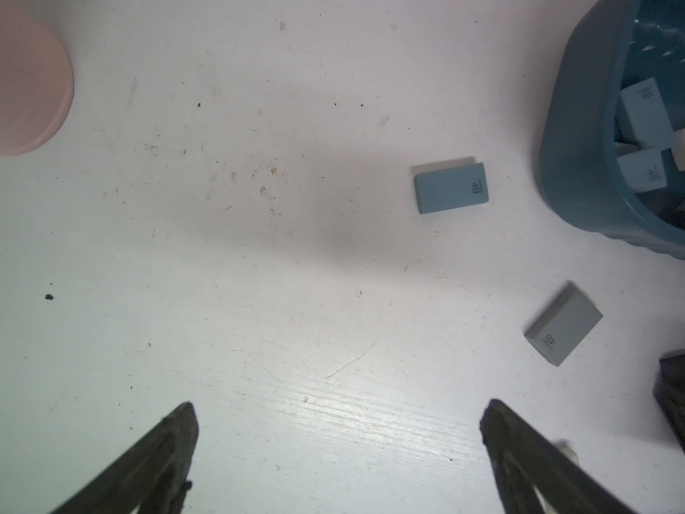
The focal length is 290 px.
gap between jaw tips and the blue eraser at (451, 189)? 5.8 inches
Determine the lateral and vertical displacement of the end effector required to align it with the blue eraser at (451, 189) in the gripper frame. right: 2.8 inches and up: 1.5 inches
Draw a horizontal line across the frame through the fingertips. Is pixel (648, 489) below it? yes
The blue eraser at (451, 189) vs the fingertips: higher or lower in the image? higher
